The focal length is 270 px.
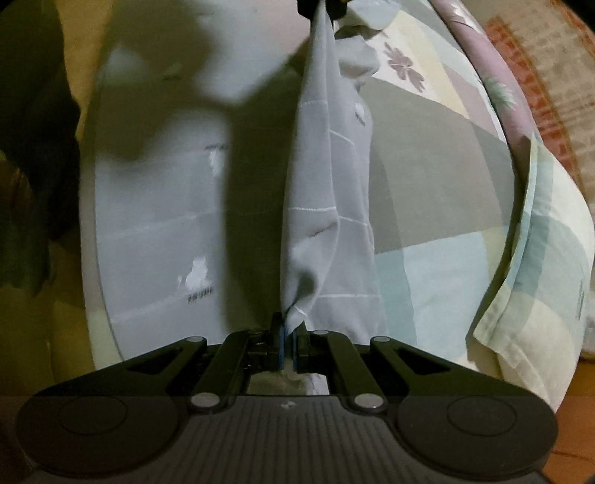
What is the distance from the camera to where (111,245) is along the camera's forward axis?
0.161 m

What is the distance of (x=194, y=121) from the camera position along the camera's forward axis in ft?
0.642

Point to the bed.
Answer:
[148, 194]

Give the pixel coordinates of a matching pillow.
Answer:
[539, 260]

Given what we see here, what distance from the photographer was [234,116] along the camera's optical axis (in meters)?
0.210

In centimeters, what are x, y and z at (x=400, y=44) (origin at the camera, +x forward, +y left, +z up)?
(38.5, -21.8, 40.9)

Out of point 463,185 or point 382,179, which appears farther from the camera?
point 463,185

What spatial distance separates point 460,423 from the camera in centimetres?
3.9

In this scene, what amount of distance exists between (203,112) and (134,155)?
67 millimetres

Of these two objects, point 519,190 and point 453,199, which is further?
point 519,190

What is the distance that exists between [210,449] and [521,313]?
466 millimetres

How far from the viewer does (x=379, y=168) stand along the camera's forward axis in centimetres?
28.4

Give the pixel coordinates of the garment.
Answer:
[327, 185]

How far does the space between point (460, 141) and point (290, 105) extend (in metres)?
0.367

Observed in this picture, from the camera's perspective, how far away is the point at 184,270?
0.603 feet

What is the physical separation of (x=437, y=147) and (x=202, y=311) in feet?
1.300

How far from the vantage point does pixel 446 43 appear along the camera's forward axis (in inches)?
21.21

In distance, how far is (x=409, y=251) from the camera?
0.288 m

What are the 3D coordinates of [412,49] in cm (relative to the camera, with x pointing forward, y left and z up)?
(40.4, -25.3, 41.9)

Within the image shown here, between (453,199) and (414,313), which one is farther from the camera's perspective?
(453,199)
